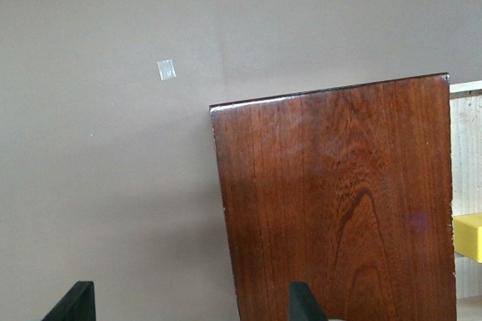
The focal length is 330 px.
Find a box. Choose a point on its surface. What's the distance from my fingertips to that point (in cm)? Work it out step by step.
Where the fingertips would meet: at (190, 294), depth: about 16.4 cm
Box: at (469, 238), depth: about 42.7 cm
Ahead = object depth - fingertip depth = 42.7 - 16.4 = 26.3 cm
Right of the fingertips: about 34.7 cm
Down from the fingertips: about 2.8 cm
Straight-line distance = sqrt(ahead^2 + right^2 + down^2) = sqrt(26.3^2 + 34.7^2 + 2.8^2) = 43.6 cm
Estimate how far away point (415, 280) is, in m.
0.376
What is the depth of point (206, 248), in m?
0.580
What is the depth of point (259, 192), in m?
0.355
